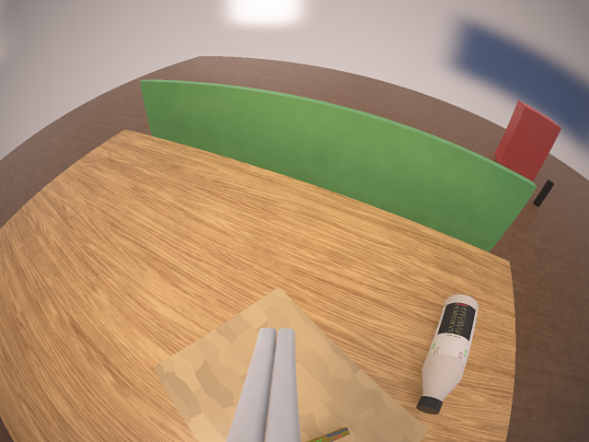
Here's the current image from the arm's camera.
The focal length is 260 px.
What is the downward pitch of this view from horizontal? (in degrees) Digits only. 46
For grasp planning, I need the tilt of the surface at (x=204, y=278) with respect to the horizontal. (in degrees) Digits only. 0
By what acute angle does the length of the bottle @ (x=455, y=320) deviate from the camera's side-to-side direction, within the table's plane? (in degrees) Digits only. 56
